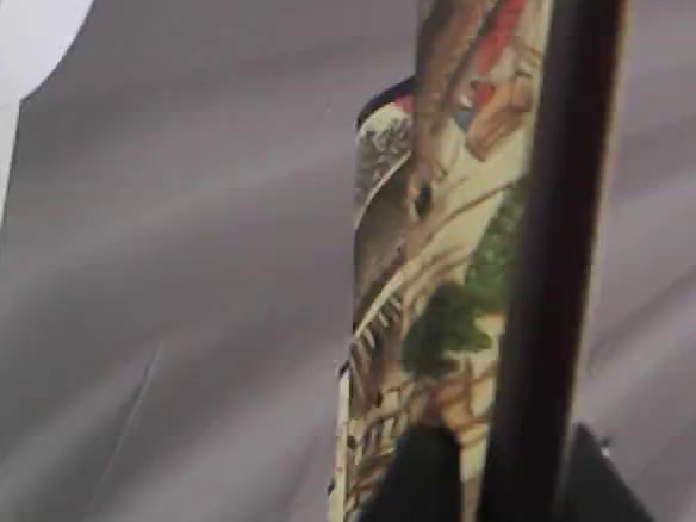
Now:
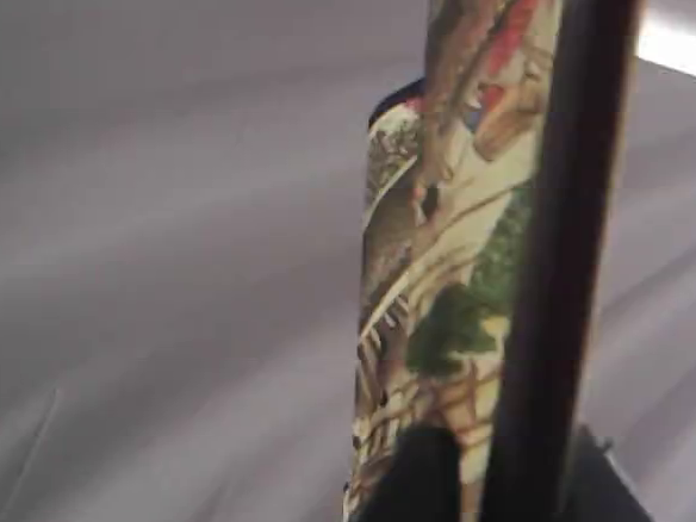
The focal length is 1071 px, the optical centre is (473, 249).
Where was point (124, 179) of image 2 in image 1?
[214, 149]
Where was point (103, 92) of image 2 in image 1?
[192, 63]
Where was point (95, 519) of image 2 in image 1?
[191, 482]
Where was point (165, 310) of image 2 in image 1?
[255, 278]
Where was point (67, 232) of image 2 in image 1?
[159, 203]
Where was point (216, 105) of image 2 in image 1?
[303, 74]
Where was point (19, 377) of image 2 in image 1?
[116, 344]
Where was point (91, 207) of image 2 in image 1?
[182, 178]
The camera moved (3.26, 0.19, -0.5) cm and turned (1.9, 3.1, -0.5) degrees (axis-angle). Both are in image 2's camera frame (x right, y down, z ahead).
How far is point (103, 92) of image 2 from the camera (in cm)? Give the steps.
In image 1: (192, 63)
Lens distortion: small
Corrected for the turn = (192, 63) rotated by (-1.9, -3.1, 0.5) degrees = (132, 94)
Parallax in x = 132 - 103 = 29 px
Pixels from centre = 132 - 473 = -341 px
Depth = (focal length * move right - pixels from centre * move ahead) / parallax = (1071 * 3.26 - (-341) * (-0.5)) / 29 = (3491.46 - 170.5) / 29 = 3320.96 / 29 = 114.5 cm
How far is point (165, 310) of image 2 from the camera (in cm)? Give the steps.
In image 1: (255, 278)
Lens distortion: small
Corrected for the turn = (255, 278) rotated by (-1.9, -3.1, 0.5) degrees = (193, 312)
Parallax in x = 193 - 165 = 28 px
Pixels from centre = 193 - 473 = -280 px
Depth = (focal length * move right - pixels from centre * move ahead) / parallax = (1071 * 3.26 - (-280) * (-0.5)) / 28 = (3491.46 - 140) / 28 = 3351.46 / 28 = 119.7 cm
